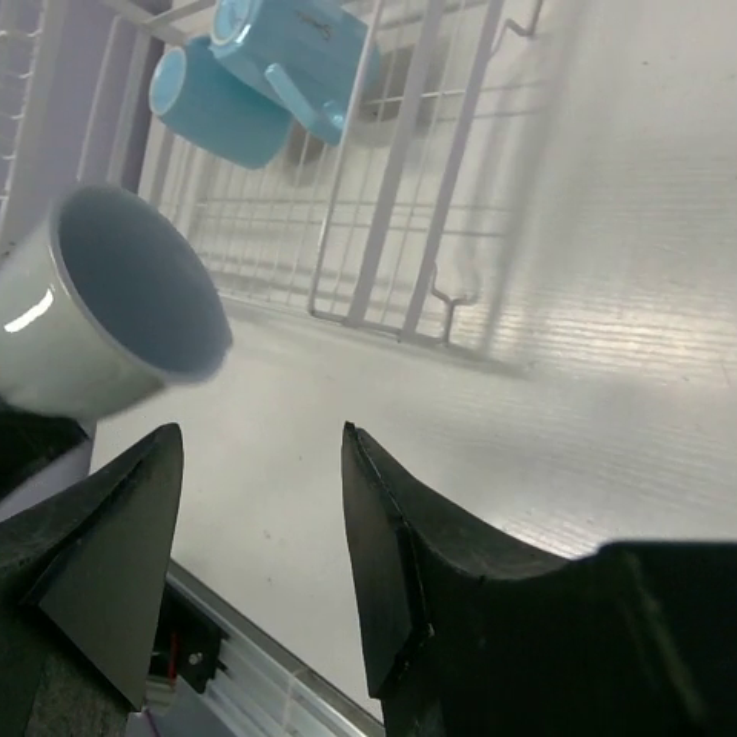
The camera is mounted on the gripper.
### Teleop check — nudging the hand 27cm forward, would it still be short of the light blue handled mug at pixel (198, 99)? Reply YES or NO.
YES

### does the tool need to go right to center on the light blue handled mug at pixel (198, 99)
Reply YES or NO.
NO

